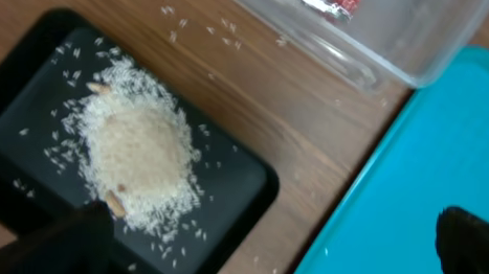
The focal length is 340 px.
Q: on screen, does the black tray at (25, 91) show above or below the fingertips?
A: In the image, the black tray at (25, 91) is above the fingertips.
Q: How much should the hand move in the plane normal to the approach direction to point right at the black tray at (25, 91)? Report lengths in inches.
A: Go 10 in to the left and 3 in down.
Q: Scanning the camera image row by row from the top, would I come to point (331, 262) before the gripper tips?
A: No.
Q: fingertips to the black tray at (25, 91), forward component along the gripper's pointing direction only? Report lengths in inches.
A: 9 in along the approach axis.
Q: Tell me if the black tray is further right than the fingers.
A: No
